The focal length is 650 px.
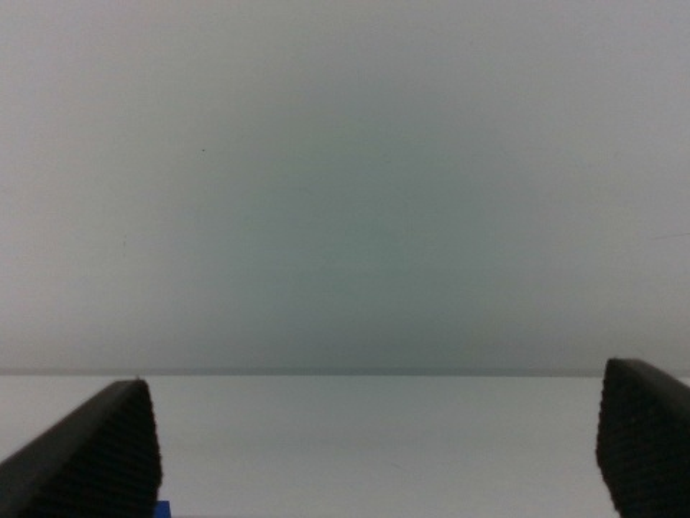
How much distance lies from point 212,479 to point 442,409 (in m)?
0.21

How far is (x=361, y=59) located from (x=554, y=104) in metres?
0.18

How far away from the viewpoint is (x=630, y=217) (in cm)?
63.1

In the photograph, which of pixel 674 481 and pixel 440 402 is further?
pixel 440 402

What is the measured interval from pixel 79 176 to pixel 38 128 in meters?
0.06

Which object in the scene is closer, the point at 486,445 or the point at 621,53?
the point at 486,445

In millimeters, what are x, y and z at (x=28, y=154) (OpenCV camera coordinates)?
(-304, -100, 627)

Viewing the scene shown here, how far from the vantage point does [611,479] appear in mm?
114

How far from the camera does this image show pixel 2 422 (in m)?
0.54

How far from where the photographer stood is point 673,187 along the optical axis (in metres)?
0.62

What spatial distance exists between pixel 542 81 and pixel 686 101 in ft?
0.44

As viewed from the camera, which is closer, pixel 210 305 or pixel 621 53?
pixel 621 53

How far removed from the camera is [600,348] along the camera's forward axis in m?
0.67

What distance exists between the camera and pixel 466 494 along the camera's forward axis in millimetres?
456

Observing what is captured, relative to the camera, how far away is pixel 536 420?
1.811 feet

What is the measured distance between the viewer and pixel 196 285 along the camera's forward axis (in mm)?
661

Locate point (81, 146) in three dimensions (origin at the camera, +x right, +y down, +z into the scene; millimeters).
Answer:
(-252, -108, 623)
